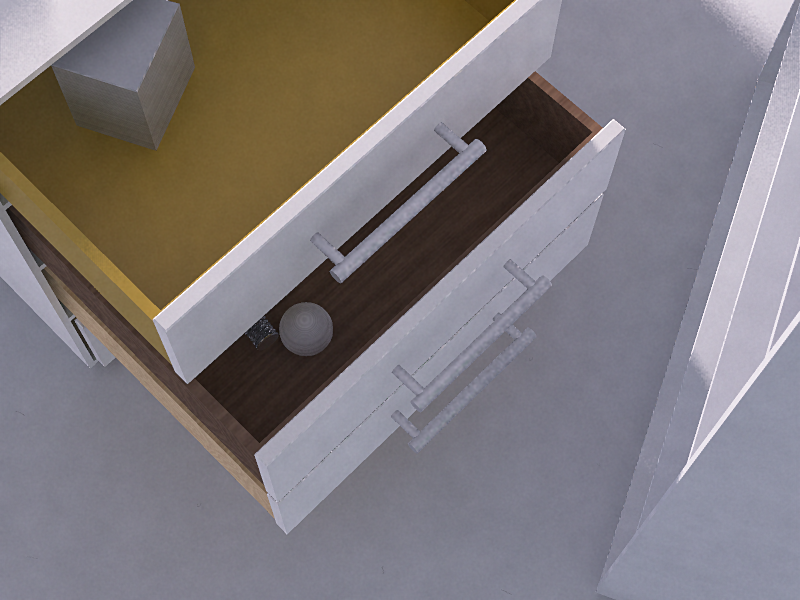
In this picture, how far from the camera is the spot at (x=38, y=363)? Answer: 50.8in
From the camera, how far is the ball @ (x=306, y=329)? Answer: 40.3in
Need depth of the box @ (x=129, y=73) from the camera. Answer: 36.4in
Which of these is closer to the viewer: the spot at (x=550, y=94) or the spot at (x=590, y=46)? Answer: The spot at (x=550, y=94)
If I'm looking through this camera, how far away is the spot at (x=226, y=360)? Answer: 41.5in
